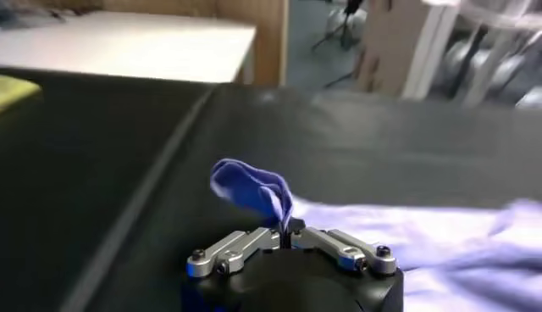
I need to know which is nearer the camera, the surface at column 101, row 231 or the surface at column 475, row 41.
The surface at column 101, row 231.

Please report the distance between the lens and the surface at column 41, row 131. (in m) Roughly is fine.
0.47m.

What's the depth to the surface at column 419, row 35? (in m) Roughly is fine.
1.09m.

Camera distance of the surface at column 303, row 28? (in m) Roughly is fine.
3.99m.

Work out which of the surface at column 384, row 164 and the surface at column 108, row 107 is closer to the camera.
The surface at column 384, row 164.

What is the true 3D distance from the surface at column 419, row 35 to the surface at column 475, row 41? (in m) Roughly is fine.
1.37m.

